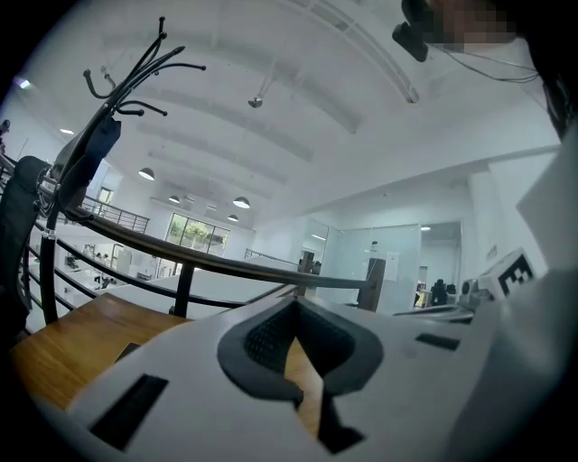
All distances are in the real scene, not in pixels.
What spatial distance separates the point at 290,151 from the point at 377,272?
312.8 centimetres

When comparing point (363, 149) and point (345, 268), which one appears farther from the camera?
point (345, 268)

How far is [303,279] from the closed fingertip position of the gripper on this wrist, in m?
0.752

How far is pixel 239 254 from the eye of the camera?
5.537 metres

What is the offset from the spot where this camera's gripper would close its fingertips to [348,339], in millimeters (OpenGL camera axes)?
(20, -1, 56)

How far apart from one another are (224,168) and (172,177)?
2697mm

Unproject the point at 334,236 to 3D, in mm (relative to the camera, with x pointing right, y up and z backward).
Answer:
(1337, -213, -4083)

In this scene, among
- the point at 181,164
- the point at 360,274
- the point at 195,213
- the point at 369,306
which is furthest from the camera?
the point at 195,213

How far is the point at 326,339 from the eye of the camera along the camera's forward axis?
6.6 centimetres

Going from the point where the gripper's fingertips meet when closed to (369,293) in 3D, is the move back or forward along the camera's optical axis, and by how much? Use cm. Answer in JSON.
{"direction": "forward", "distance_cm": 111.1}

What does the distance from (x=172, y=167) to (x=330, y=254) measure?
626.9 cm

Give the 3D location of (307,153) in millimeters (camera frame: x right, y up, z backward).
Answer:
(423, 1978, -3250)

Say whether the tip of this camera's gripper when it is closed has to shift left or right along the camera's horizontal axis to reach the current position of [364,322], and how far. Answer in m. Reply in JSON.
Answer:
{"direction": "right", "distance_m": 0.030}

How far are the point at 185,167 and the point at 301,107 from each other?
4166 millimetres

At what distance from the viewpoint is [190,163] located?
12.489 feet

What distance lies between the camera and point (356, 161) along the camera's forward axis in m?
1.944

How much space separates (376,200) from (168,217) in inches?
300.01

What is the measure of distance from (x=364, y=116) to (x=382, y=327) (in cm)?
327.6

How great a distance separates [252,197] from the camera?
5180 millimetres

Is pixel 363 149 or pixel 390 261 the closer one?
pixel 363 149

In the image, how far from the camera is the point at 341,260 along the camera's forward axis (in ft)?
12.129

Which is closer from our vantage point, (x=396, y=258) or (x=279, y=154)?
(x=396, y=258)

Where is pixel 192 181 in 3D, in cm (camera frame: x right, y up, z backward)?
(-390.9, 192.2, -457.6)

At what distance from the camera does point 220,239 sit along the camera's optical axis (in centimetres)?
539.4

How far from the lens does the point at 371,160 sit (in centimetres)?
165.3

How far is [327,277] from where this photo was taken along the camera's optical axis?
0.932m

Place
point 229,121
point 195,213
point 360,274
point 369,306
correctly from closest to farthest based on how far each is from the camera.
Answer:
point 369,306, point 229,121, point 360,274, point 195,213
